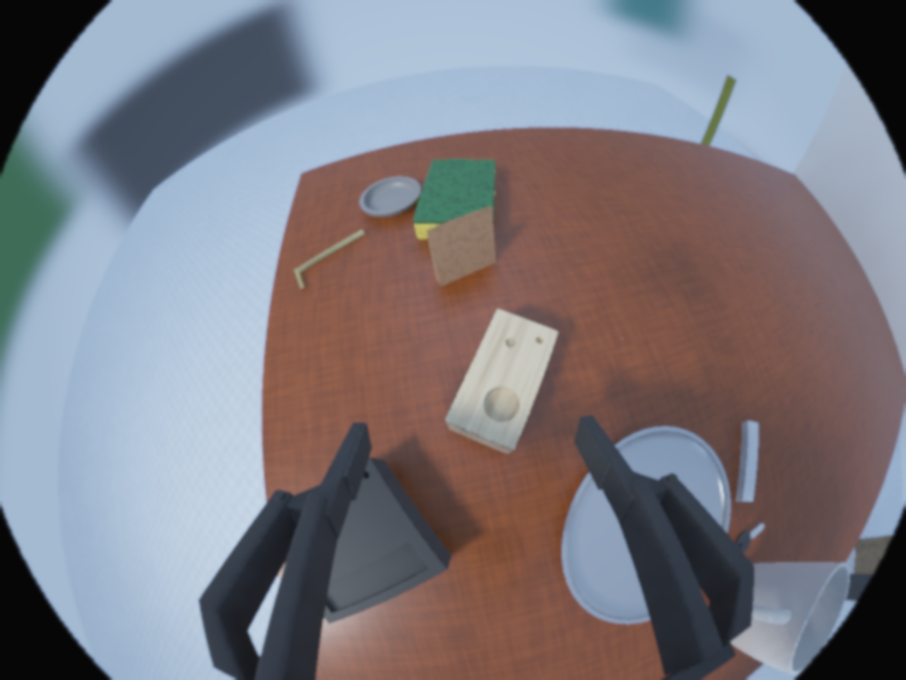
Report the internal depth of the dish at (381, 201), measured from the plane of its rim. 0.009 m
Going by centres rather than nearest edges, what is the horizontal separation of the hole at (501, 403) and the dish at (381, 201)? 0.249 m
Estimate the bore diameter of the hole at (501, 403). 0.021 m
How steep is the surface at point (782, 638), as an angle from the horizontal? 89°
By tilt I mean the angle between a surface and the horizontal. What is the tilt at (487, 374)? 0°
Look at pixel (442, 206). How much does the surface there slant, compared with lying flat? 0°
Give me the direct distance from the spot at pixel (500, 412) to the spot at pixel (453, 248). 0.127 m
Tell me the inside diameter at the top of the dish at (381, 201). 0.059 m
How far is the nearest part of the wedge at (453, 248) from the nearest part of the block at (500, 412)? 0.058 m
